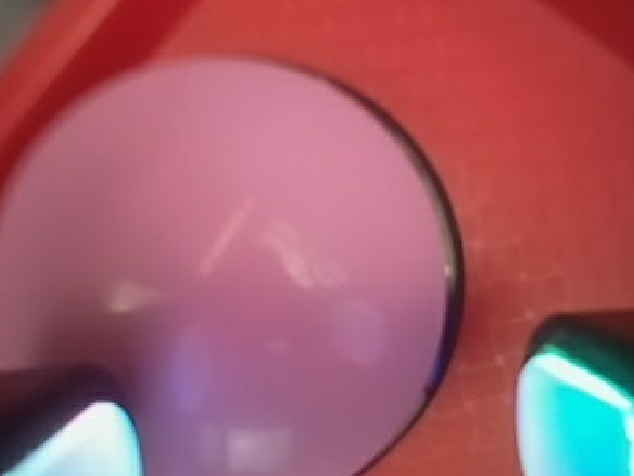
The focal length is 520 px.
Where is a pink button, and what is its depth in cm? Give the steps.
Position in the image: (220, 282)
Edges: (55, 119), (395, 438)
Size in pixels = √((395 − 55)² + (438 − 119)²) = 466 px
True size ≈ 7.3 cm
Depth = focal length × true size / size in pixels = 520 × 7.3 / 466 = 8.1 cm
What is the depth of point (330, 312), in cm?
7.9
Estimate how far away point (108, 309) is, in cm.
7.9
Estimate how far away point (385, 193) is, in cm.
8.2
